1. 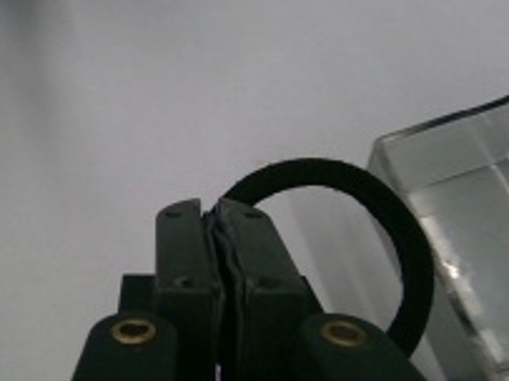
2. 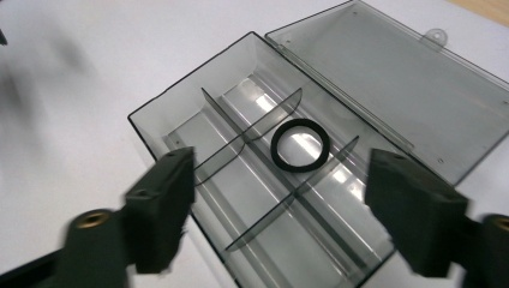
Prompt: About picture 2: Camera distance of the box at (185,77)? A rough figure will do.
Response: Roughly 20 cm.

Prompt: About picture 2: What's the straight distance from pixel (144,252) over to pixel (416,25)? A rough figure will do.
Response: Roughly 28 cm.

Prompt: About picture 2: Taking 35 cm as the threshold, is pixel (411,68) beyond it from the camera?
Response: No.

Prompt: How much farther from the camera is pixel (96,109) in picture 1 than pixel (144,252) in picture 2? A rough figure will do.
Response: 15 cm.

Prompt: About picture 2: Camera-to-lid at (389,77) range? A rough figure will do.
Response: Roughly 22 cm.

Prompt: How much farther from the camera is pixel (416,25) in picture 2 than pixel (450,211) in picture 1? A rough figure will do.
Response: 5 cm.

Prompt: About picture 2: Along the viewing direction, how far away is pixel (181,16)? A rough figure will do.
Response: Roughly 31 cm.

